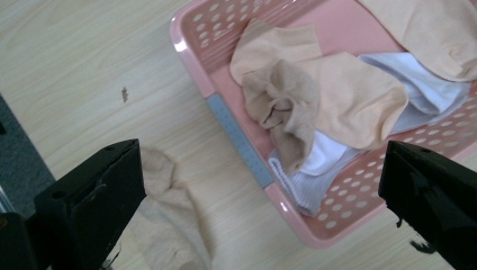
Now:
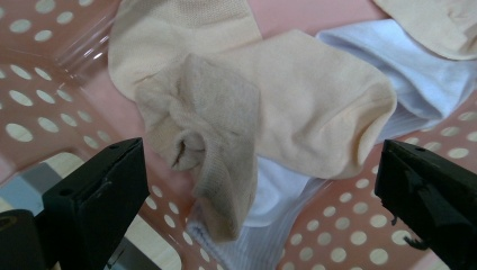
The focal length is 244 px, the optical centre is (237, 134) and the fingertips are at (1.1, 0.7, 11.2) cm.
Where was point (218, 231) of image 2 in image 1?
[292, 158]
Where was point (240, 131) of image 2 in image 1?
[310, 101]
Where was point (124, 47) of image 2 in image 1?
[242, 53]
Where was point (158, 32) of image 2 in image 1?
[262, 46]
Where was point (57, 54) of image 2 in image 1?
[203, 53]
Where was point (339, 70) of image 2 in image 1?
[371, 77]
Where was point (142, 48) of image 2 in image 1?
[251, 55]
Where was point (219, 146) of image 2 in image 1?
[298, 108]
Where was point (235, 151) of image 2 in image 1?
[306, 113]
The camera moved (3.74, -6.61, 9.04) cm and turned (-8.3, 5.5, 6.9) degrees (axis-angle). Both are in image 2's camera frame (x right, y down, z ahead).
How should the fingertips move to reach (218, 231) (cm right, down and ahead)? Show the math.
In image 1: (292, 158)
Lens distortion: small
Corrected for the turn = (292, 158) rotated by (8.3, -5.5, -6.9) degrees = (268, 117)
Parallax in y = 117 - 231 = -114 px
Pixels from centre = 117 - 134 = -17 px
Depth = (focal length * move down - pixels from centre * move ahead) / parallax = (244 * (-6.61) - (-17) * 9.04) / (-114) = (-1612.84 - (-153.68)) / (-114) = -1459.16 / (-114) = 12.8 cm
Right of the camera = (x - centre x) * depth / focal length = (218 - 237) * 12.8 / 244 = -1.0 cm
Down from the camera = (y - centre y) * depth / focal length = (231 - 134) * 12.8 / 244 = 5.1 cm
Offset = (right, down, depth) - fingertips = (-1.0, 5.1, 12.8) - (1.1, 0.7, 11.2) = (-2.1, 4.4, 1.6) cm
If I closed now, would that point be between the fingertips? no
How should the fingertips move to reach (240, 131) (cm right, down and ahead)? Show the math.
In image 1: (310, 101)
Lens distortion: small
Corrected for the turn = (310, 101) rotated by (8.3, -5.5, -6.9) degrees = (280, 58)
Parallax in y = 58 - 131 = -73 px
Pixels from centre = 58 - 134 = -76 px
Depth = (focal length * move down - pixels from centre * move ahead) / parallax = (244 * (-6.61) - (-76) * 9.04) / (-73) = (-1612.84 - (-687.04)) / (-73) = -925.8 / (-73) = 12.7 cm
Right of the camera = (x - centre x) * depth / focal length = (240 - 237) * 12.7 / 244 = 0.2 cm
Down from the camera = (y - centre y) * depth / focal length = (131 - 134) * 12.7 / 244 = -0.2 cm
Offset = (right, down, depth) - fingertips = (0.2, -0.2, 12.7) - (1.1, 0.7, 11.2) = (-0.9, -0.9, 1.5) cm
If I closed now, would that point be between the fingertips? no
